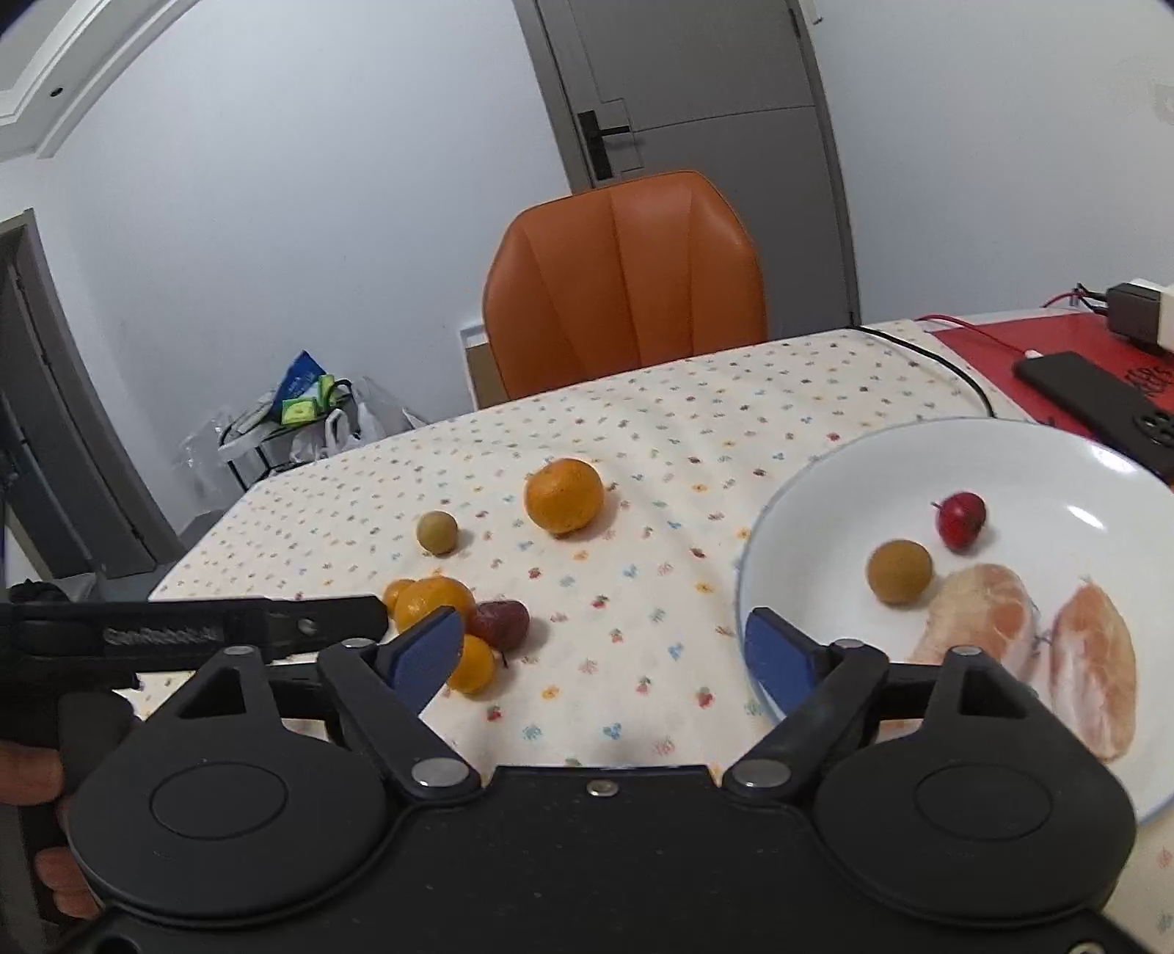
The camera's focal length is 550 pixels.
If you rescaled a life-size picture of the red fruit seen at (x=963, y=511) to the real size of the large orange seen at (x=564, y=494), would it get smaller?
no

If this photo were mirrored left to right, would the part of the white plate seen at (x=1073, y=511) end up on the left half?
yes

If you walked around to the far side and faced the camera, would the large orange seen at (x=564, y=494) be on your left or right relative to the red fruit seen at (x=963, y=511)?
right

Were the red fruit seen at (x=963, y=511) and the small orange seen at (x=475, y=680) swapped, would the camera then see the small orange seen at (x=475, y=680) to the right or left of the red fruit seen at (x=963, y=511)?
right

